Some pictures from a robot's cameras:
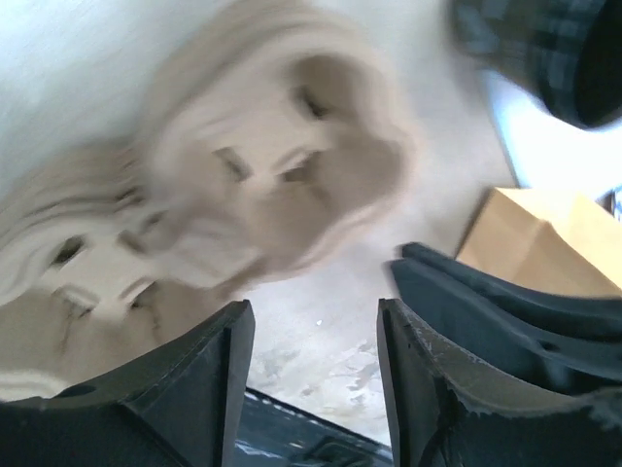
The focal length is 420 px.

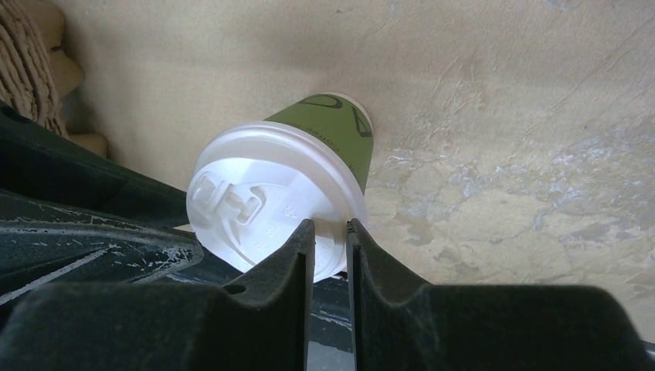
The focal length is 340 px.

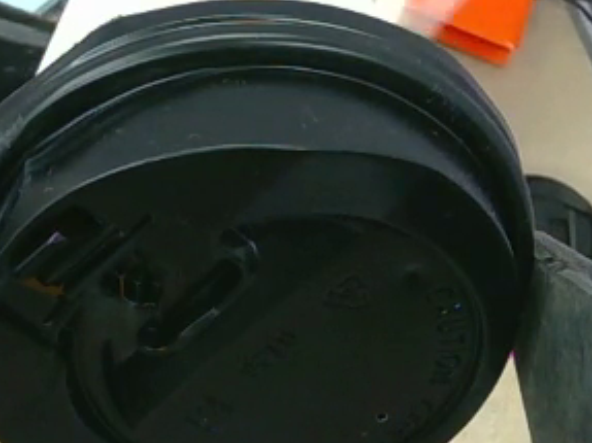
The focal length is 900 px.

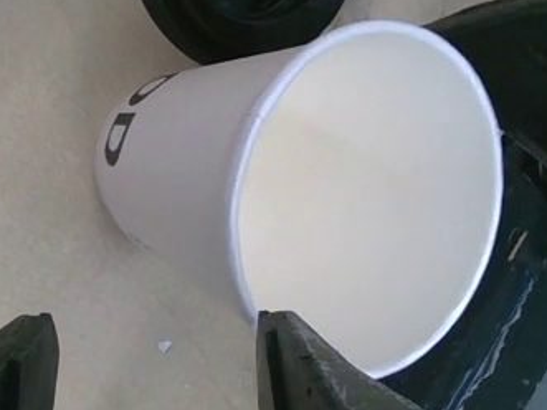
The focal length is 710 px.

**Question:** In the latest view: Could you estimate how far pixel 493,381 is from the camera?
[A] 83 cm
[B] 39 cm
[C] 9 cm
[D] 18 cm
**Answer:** B

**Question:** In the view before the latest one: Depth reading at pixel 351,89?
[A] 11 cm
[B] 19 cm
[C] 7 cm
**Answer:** A

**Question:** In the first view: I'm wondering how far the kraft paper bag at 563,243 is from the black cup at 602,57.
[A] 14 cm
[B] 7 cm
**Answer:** A

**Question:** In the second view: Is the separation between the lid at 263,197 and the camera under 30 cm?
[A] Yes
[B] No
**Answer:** A

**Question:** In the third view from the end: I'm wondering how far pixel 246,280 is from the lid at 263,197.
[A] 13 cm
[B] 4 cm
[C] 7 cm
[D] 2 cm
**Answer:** C

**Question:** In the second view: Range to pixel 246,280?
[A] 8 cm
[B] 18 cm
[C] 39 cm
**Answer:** A

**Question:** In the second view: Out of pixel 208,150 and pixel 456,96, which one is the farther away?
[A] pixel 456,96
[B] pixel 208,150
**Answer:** A

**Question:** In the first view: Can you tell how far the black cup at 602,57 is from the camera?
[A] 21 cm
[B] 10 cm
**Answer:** A

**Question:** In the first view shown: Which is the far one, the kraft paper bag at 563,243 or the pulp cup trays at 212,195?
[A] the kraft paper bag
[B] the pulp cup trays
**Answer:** A

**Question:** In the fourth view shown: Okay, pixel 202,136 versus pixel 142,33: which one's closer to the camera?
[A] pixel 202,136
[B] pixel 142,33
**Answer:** A

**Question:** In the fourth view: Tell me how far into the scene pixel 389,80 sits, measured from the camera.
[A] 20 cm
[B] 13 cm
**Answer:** A

